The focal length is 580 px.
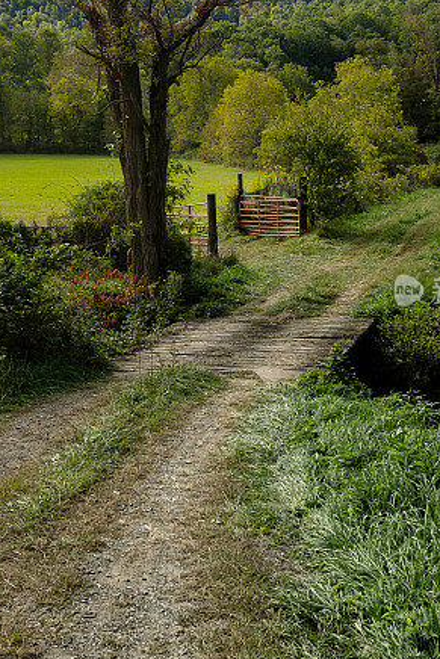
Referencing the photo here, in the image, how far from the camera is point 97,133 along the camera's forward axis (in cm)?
4234

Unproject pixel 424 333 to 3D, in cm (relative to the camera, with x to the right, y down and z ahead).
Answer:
(283, 4, 802)

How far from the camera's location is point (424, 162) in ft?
98.7

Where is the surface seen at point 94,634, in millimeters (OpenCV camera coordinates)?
(-577, 1397, 2798)

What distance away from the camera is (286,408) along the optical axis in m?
5.12

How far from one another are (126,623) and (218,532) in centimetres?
83

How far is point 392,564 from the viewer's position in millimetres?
2744

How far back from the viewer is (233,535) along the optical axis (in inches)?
137

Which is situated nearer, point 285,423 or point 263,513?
point 263,513

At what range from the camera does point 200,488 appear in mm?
4145

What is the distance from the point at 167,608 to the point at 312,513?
3.21ft

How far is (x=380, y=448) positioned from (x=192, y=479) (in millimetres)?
1357

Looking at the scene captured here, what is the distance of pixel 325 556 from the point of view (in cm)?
306

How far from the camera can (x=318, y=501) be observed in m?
3.56

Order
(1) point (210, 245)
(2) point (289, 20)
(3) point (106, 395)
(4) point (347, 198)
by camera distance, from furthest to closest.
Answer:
(2) point (289, 20)
(4) point (347, 198)
(1) point (210, 245)
(3) point (106, 395)

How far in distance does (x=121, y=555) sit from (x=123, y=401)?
2.47m

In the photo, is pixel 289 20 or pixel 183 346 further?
pixel 289 20

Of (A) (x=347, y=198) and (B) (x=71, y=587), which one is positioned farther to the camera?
(A) (x=347, y=198)

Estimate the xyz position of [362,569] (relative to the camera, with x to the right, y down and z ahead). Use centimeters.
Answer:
(67, 112, 282)

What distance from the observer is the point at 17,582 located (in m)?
3.16

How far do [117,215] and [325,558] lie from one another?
10245 millimetres

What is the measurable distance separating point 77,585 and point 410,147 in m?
27.1

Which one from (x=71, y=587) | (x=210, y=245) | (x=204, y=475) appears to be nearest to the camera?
(x=71, y=587)
